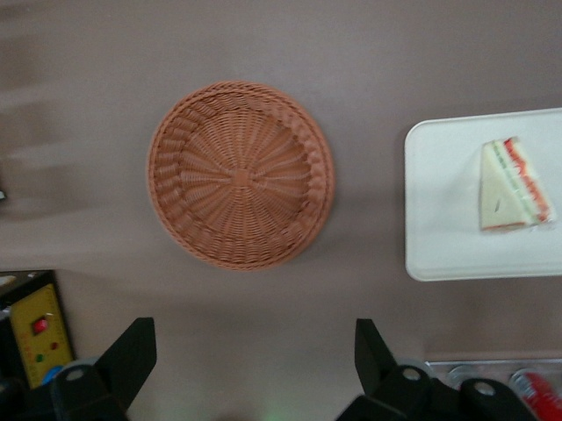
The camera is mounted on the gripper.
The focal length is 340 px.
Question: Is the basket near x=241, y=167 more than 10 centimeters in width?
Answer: Yes.

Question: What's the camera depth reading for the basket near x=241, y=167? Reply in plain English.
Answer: 55.8 centimeters.

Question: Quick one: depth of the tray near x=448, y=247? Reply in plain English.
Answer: Somewhere near 56.9 centimeters.

